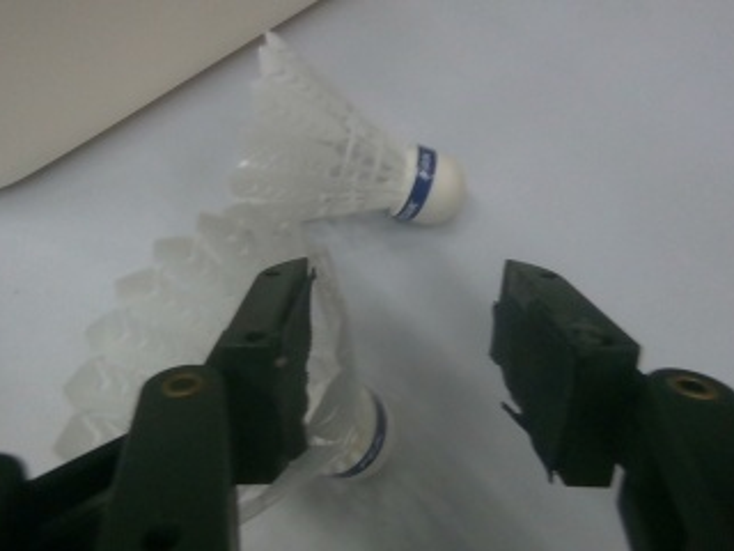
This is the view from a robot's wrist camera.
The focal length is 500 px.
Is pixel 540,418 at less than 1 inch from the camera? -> No.
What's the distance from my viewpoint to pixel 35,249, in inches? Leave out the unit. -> 6.7
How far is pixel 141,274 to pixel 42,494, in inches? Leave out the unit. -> 4.6
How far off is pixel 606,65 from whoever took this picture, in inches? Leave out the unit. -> 8.9
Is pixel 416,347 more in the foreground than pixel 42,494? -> No.
